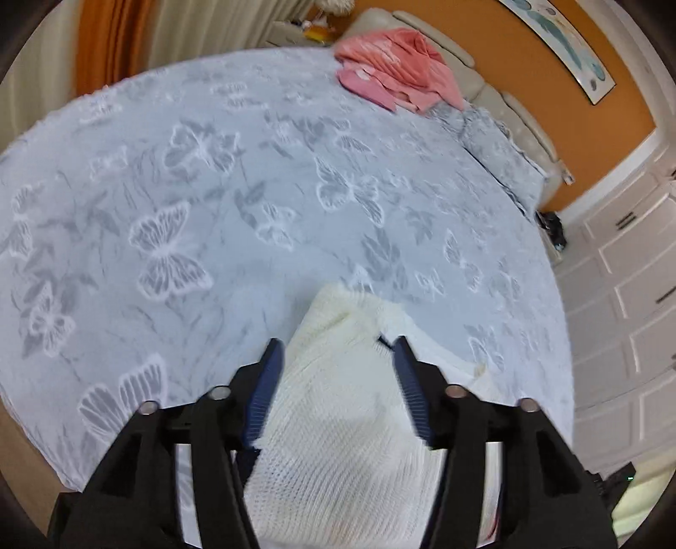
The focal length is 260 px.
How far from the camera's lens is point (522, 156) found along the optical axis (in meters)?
1.140

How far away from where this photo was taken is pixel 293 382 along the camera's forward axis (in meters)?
0.228

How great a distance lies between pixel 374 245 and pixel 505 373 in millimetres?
374

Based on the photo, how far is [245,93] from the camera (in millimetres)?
427

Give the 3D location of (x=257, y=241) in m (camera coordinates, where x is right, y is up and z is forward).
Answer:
(-0.091, 0.037, 0.289)

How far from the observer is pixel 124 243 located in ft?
0.669

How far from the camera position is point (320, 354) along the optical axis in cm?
25.2

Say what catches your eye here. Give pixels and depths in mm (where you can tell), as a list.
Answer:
- white sweater (350, 422)
- bed (254, 190): 321 mm
- butterfly bedspread (212, 210): 276 mm

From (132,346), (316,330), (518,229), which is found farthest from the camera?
(518,229)

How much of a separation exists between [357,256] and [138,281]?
0.899 ft

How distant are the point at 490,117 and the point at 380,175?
1.216m

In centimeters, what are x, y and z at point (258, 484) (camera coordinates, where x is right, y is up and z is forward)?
(-6.9, -18.4, 16.3)

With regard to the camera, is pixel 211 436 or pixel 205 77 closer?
pixel 211 436

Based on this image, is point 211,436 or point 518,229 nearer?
point 211,436

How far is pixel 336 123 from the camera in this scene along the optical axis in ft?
1.742

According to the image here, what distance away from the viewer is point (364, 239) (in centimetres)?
38.0

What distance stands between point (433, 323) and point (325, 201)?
9.67 inches

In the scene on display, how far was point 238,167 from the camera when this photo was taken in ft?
1.070
